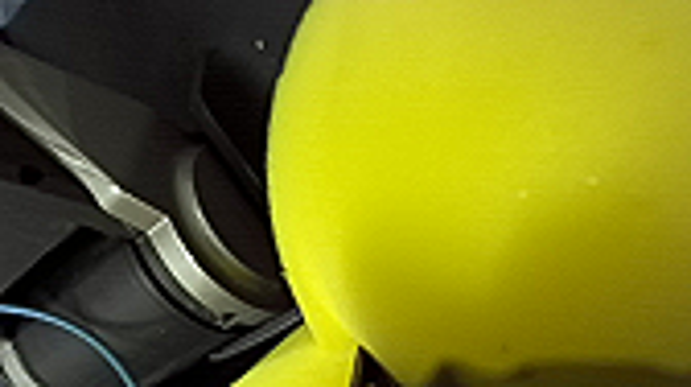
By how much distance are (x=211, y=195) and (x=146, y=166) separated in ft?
0.118

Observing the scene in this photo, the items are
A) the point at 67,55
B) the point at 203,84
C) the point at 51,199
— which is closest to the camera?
the point at 51,199

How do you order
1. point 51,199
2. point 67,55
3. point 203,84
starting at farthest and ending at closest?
point 67,55 > point 203,84 > point 51,199

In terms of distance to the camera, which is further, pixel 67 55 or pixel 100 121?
pixel 67 55

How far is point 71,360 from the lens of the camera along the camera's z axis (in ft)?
0.717

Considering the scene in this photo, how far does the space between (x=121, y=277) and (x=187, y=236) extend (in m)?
0.049

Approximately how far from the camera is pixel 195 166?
8.01 inches

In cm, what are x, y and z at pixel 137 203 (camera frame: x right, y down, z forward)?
(-9.3, 0.3, 16.9)

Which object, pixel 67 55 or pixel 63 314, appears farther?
pixel 67 55

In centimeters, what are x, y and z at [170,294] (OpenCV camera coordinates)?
(-8.7, 5.2, 18.9)

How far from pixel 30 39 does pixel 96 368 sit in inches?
12.95

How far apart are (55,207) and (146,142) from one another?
0.174 feet

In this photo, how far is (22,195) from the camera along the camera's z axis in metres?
0.156

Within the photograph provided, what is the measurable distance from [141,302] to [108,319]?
0.089 feet

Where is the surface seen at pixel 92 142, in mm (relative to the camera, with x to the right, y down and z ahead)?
(-117, -26, 172)

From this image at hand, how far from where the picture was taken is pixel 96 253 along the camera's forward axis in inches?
7.89

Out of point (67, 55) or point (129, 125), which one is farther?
point (67, 55)

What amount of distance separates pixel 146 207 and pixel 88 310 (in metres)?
0.084

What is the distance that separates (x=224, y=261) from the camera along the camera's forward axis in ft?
0.612

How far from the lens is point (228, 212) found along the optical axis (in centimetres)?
20.5

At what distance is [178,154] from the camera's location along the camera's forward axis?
0.206 metres

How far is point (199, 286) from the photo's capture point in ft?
0.601

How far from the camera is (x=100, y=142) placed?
0.574 ft
